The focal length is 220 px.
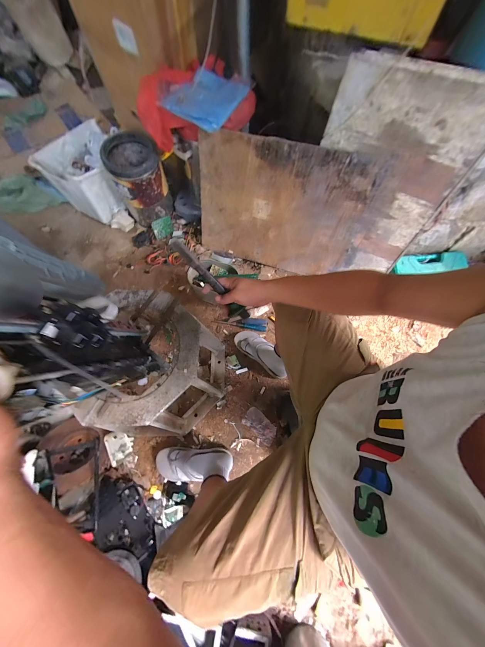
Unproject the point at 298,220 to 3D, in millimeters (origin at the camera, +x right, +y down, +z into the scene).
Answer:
(242, -446, 939)

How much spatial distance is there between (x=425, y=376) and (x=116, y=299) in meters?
0.753

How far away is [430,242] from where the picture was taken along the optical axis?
3.324 ft

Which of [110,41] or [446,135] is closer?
[446,135]

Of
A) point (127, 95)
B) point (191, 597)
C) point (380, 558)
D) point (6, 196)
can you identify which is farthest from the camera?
point (6, 196)

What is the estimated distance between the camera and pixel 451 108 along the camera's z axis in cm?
59.7

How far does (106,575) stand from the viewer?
17.4 cm

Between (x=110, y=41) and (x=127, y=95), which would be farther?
(x=127, y=95)

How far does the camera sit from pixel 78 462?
0.789 meters

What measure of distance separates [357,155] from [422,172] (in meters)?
0.211

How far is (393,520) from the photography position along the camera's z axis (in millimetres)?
189

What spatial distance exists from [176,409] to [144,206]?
1.001 metres

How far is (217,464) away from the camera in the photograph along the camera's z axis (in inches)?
28.17

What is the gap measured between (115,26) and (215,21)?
37.8 centimetres

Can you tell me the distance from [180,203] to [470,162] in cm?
119.0

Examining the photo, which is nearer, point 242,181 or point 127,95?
point 242,181

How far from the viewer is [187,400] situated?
0.902 m

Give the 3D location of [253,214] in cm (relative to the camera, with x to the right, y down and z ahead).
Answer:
(5.3, -50.4, 100.0)

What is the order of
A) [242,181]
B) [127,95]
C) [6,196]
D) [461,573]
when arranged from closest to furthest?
[461,573], [242,181], [127,95], [6,196]

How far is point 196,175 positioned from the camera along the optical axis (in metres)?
1.119

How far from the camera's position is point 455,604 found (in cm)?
13.0

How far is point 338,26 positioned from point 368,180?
1.826 feet

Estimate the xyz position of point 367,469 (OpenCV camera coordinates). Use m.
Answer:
(0.143, 0.168, 0.248)
